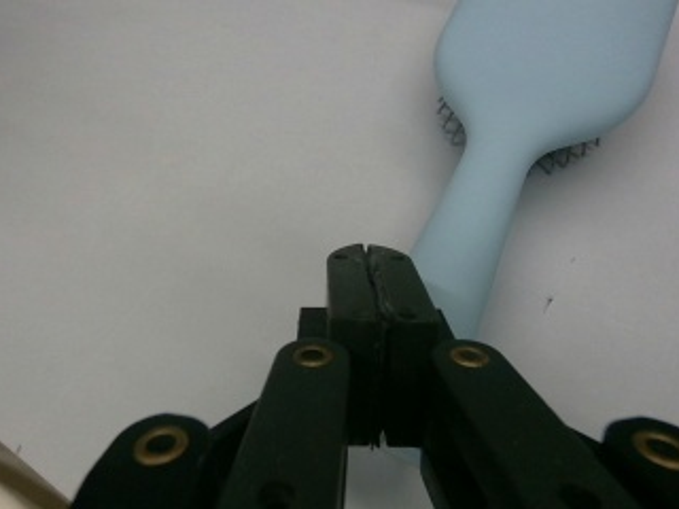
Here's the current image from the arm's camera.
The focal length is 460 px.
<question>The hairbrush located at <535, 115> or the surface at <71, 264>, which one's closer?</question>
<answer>The hairbrush located at <535, 115></answer>
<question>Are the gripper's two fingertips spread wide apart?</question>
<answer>No, the two fingertips are closed together.</answer>
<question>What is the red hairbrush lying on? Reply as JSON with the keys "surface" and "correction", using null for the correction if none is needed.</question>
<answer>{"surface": "a plain pale surface", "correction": "The hairbrush is light blue, not red."}</answer>
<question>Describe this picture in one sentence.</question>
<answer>A light blue paddle hairbrush lies bristles-down on a plain pale surface, with a black robotic gripper in front of its handle.</answer>
